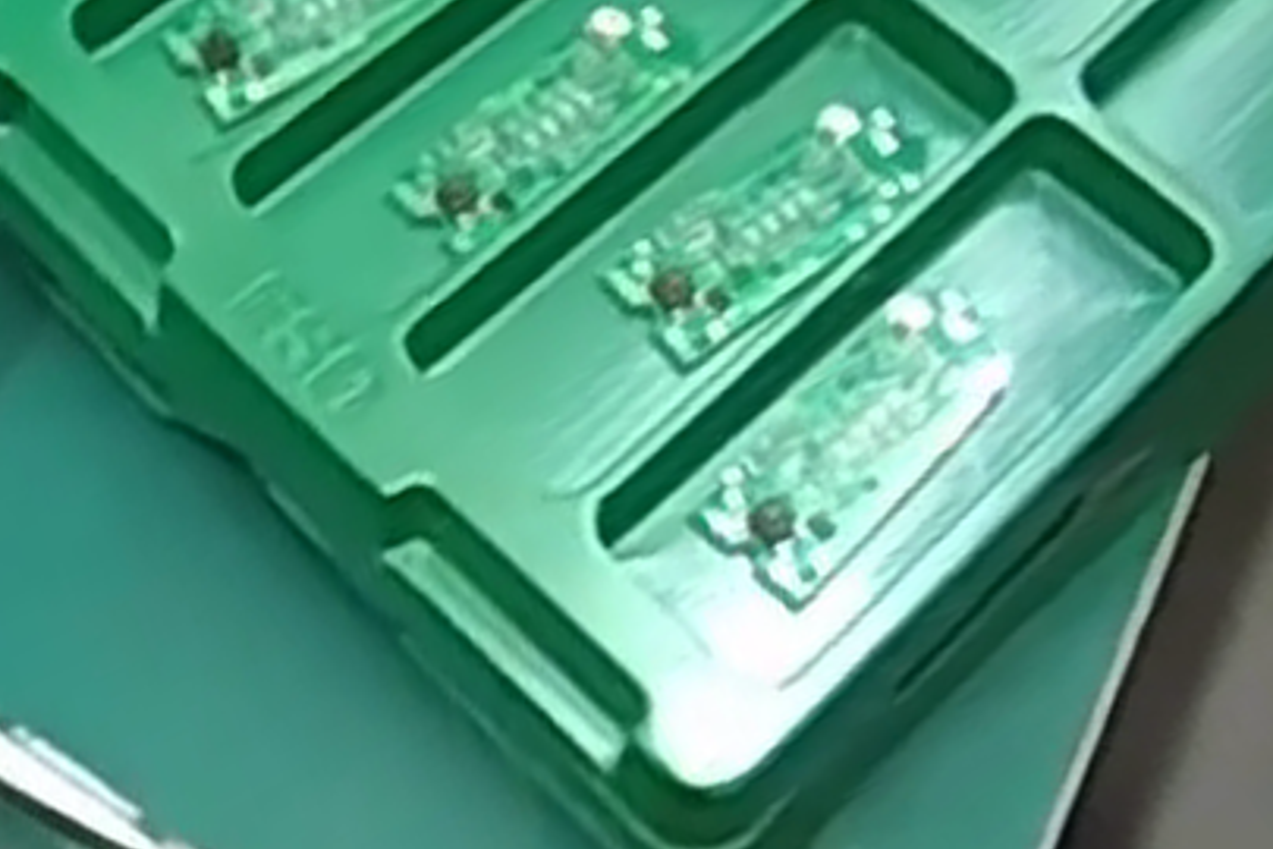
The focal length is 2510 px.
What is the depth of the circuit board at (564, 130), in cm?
43.0
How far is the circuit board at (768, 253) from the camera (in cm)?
42.1
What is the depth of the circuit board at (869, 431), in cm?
39.7
